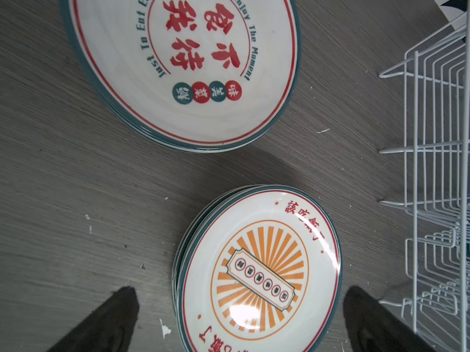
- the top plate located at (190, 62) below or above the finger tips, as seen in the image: above
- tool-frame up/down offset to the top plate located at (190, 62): up by 8.8 cm
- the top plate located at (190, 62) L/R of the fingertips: left
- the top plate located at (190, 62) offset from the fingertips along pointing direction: 15.3 cm
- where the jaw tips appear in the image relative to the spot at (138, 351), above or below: above
